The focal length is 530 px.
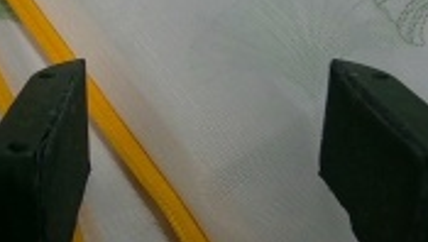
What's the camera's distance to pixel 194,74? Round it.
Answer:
5 inches
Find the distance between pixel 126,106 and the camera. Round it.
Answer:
5 inches
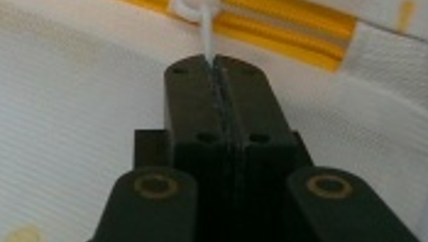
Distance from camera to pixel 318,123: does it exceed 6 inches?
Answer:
no
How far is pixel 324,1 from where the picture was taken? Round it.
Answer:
4 inches
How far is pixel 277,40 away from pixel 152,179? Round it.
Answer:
2 inches
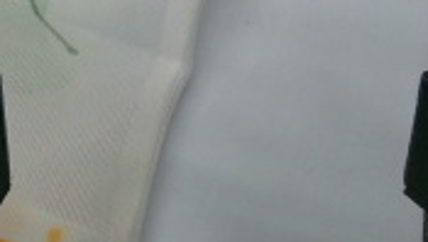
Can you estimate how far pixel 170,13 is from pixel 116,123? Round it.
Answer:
2 inches
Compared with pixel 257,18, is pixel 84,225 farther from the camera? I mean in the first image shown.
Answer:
no
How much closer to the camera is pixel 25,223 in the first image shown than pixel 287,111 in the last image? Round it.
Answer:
4 inches
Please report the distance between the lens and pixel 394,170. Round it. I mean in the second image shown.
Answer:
4 inches
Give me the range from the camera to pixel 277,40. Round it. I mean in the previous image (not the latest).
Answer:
5 inches
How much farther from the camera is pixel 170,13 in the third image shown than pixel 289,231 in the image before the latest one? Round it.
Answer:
4 inches
